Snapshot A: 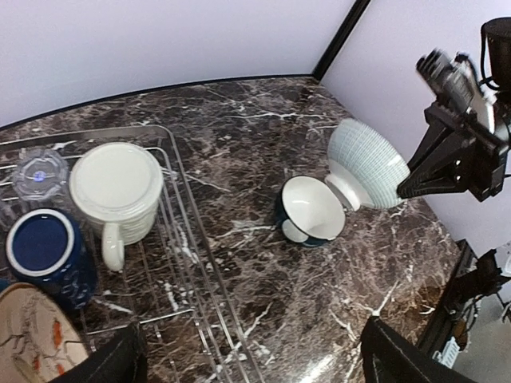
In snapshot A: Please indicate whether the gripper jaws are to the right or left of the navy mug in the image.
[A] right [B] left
[A] right
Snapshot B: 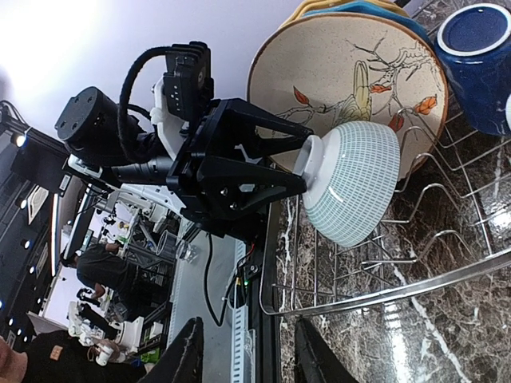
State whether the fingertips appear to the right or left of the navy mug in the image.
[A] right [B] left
[B] left
